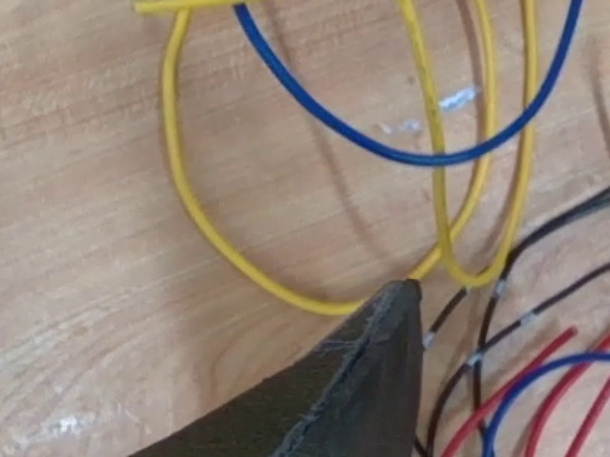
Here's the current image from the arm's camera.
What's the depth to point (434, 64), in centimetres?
18.5
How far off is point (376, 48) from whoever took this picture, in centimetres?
18.4
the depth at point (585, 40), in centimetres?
18.7
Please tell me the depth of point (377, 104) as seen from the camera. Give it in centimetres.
18.5
